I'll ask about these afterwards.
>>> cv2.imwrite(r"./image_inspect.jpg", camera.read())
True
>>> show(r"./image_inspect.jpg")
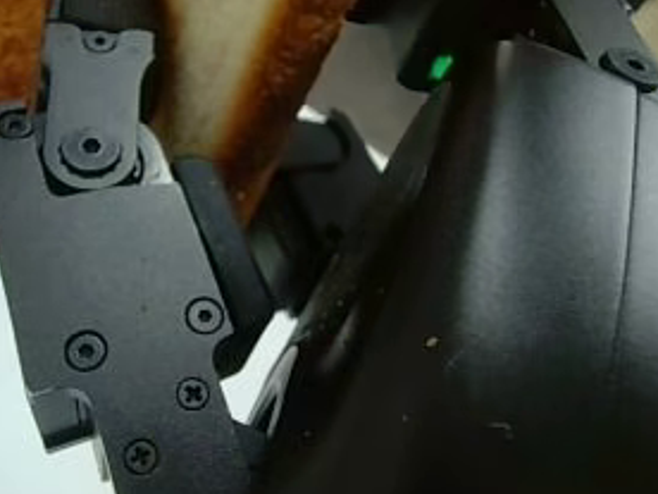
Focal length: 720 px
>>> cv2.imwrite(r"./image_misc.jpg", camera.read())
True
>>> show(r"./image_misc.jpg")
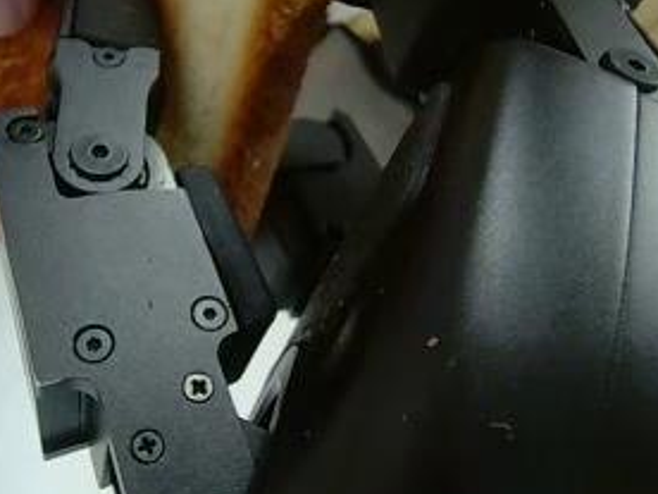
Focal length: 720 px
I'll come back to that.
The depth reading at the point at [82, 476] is 28 centimeters.
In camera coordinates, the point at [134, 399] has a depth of 7 centimeters.
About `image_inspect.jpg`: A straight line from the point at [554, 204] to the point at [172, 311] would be 4 centimeters long.
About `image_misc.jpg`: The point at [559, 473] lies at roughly 6 centimeters from the camera.
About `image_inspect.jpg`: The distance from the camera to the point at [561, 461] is 6 centimeters.
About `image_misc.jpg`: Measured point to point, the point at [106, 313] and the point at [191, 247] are 1 centimeter apart.
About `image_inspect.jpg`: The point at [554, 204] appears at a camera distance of 7 centimeters.
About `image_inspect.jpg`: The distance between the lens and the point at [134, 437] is 7 centimeters.
